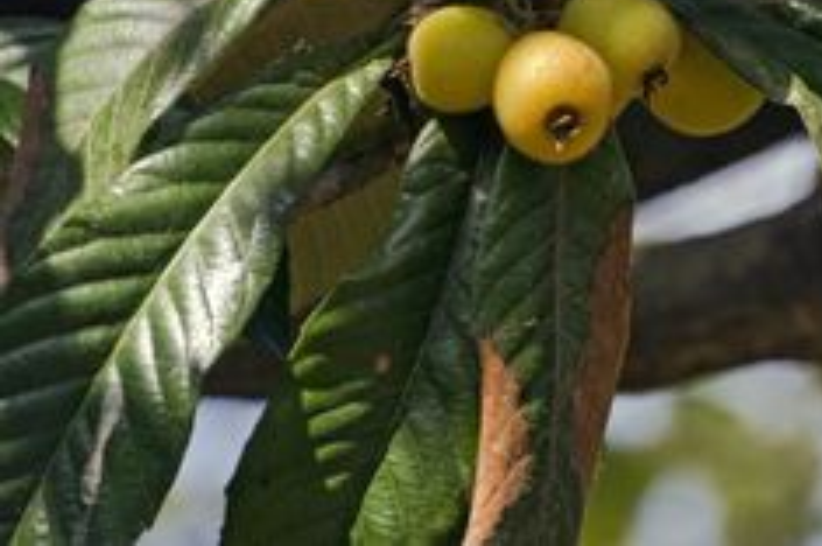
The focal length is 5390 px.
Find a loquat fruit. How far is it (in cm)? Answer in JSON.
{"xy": [554, 96], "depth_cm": 140.6}
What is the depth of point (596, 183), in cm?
147.2
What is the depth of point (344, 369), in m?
1.46
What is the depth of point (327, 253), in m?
1.64
